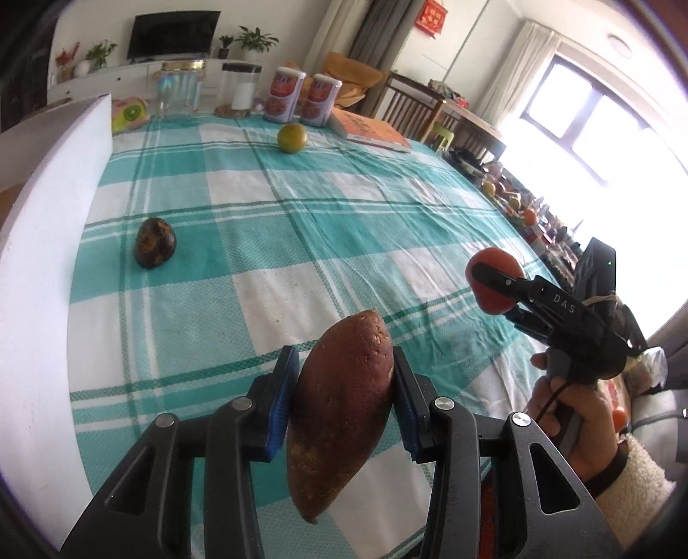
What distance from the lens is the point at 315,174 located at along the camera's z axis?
368 mm

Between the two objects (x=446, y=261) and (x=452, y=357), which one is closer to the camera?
(x=452, y=357)

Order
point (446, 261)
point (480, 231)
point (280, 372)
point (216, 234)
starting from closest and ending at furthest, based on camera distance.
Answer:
point (280, 372) → point (216, 234) → point (446, 261) → point (480, 231)

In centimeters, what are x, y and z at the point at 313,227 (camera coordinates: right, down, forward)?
(-3.0, -6.2, 28.4)

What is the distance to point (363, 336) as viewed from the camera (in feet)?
0.330

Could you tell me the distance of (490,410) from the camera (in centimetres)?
21.4

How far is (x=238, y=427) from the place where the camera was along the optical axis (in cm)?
6.6

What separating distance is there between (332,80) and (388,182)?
27.4 centimetres

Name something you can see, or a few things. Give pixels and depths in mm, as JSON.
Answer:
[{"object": "checked tabletop", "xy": [301, 207], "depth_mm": 299}, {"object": "sweet potato", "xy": [340, 413], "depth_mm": 86}]

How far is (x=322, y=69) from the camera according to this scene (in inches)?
73.62

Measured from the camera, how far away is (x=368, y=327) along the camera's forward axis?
0.339 feet

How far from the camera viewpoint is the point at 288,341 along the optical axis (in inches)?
7.59

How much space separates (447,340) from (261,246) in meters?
0.207

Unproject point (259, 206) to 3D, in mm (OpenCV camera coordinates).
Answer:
(-92, -88, 279)

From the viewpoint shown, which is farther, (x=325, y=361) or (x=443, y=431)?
(x=325, y=361)

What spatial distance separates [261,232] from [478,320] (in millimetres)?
267

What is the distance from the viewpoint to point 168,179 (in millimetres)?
256

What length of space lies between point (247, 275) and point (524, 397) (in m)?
0.333
